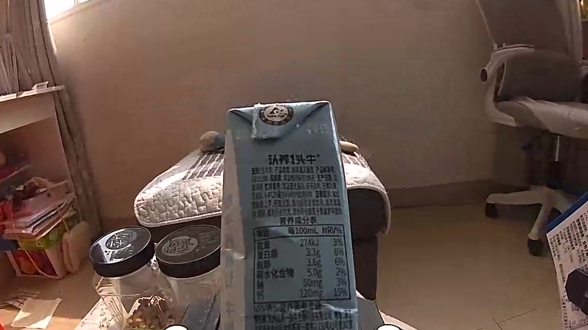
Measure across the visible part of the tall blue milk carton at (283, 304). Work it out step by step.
Real span: about 3.3 cm
Endpoints: (219, 305), (357, 303)
Apparent span = sqrt((357 - 219)^2 + (305 - 303)^2) = 138 px
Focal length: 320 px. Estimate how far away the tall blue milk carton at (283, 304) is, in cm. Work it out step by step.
Distance = focal length * real span / apparent span = 320 * 3.3 / 138 = 7.7 cm
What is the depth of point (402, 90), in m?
1.16
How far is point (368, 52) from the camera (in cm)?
110.9
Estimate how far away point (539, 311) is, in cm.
61.5
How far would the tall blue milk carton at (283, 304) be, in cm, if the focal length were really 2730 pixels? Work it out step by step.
Distance = focal length * real span / apparent span = 2730 * 3.3 / 138 = 65.3 cm
